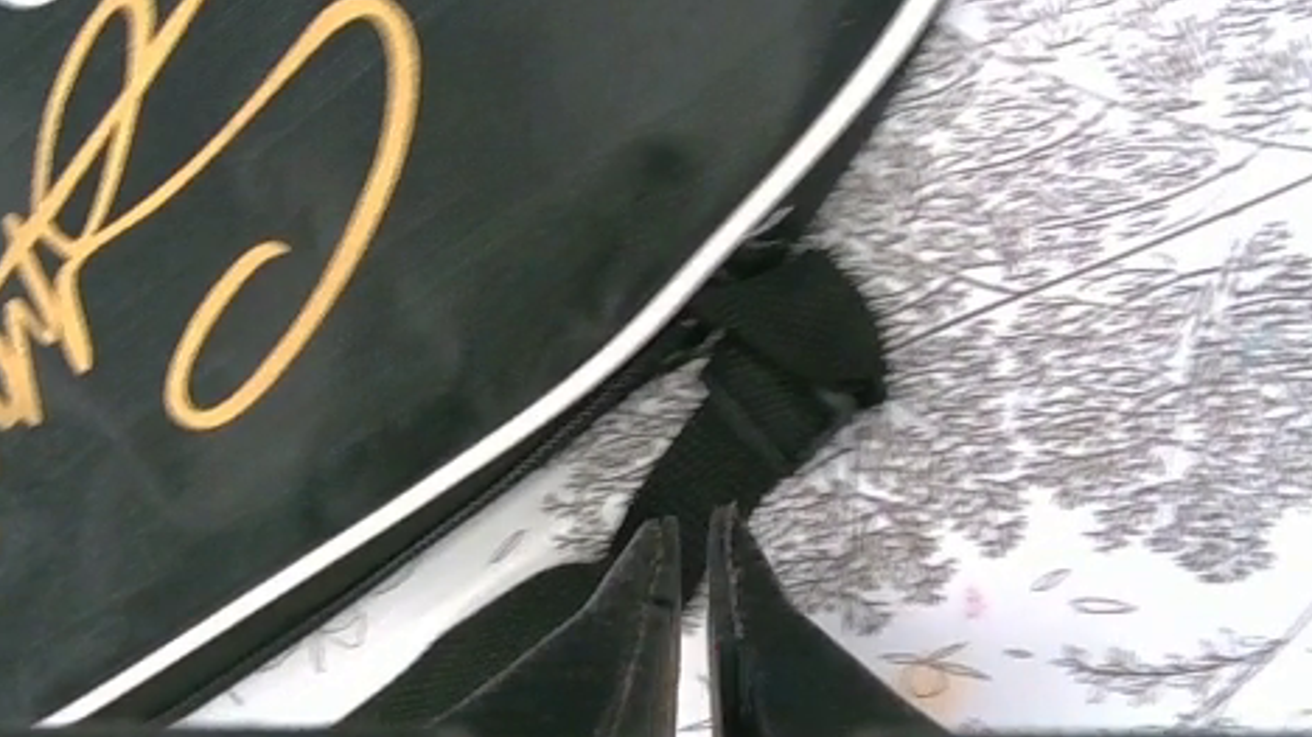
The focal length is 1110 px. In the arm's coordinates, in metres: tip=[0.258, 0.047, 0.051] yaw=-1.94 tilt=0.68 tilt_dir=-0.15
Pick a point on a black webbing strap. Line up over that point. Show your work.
Black webbing strap: at (794, 365)
Going straight down, the gripper lands at: (735, 473)
Error right in the image ≈ 0.010 m
Error up in the image ≈ 0.020 m
Image right, in the arm's axes = (cos(yaw), sin(yaw)) = (cos(-1.94), sin(-1.94)) = (-0.361, -0.933)
Image up, in the arm's axes = (-sin(yaw), cos(yaw)) = (0.933, -0.361)
Move = error right · image right + error up · image up = 0.010 · (-0.361, -0.933) + 0.020 · (0.933, -0.361) = (0.015, -0.017) m
Goal = tip + move = (0.258, 0.047) + (0.015, -0.017) = (0.273, 0.030) m
Distance to move = √(0.015² + (-0.017)²) = 0.023 m
Lined up before the move (within 0.02 m)? 0.023 ≥ 0.02, so no
